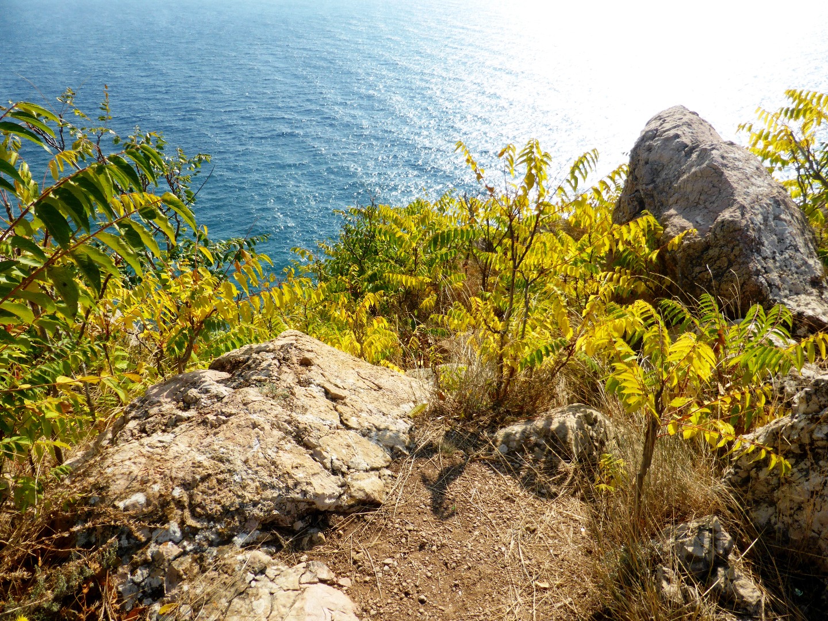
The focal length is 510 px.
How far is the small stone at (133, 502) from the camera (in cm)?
281.8
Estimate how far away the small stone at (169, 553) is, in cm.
271.3
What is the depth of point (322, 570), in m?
2.86
